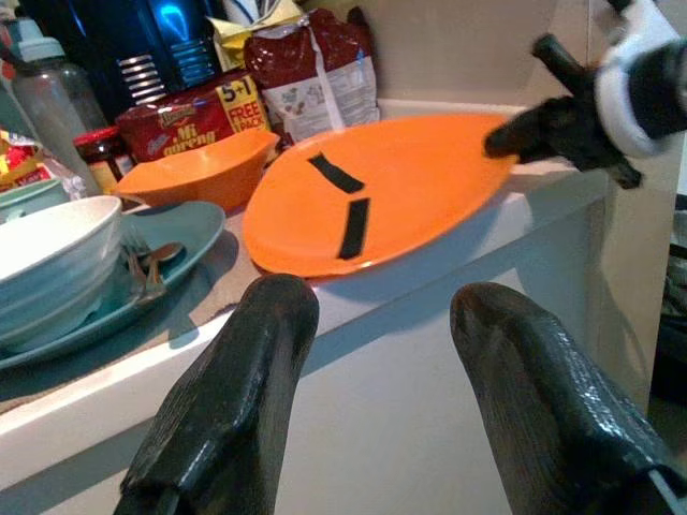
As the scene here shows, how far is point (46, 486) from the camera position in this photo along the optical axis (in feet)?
0.91

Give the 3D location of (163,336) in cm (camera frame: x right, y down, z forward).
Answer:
(-11.6, 4.9, 27.8)

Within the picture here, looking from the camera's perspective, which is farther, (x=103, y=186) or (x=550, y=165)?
(x=103, y=186)

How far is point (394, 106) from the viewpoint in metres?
0.61

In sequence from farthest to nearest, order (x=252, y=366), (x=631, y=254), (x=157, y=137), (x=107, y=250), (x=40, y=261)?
(x=157, y=137) → (x=631, y=254) → (x=107, y=250) → (x=40, y=261) → (x=252, y=366)

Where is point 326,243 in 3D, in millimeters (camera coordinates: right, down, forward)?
(-15, -11, 323)

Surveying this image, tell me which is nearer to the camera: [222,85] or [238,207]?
[238,207]

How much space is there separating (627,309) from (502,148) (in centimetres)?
25.8

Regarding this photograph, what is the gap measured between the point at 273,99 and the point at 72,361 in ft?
1.37

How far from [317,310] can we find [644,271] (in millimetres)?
445

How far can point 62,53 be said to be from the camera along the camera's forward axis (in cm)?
58.2

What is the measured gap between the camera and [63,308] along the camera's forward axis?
27.3 cm

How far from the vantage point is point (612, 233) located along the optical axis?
1.276 feet

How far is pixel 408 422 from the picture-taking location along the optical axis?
0.40 meters

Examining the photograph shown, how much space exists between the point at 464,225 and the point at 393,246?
0.06m

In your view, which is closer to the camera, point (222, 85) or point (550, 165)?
point (550, 165)

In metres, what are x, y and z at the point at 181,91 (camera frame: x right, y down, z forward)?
(-0.215, -0.217, 0.569)

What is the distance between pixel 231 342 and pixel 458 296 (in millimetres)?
57

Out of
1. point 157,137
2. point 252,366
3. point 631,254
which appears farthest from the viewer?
point 157,137

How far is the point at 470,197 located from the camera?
0.30 metres

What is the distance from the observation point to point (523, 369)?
6.9cm

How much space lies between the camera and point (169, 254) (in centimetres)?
35.2
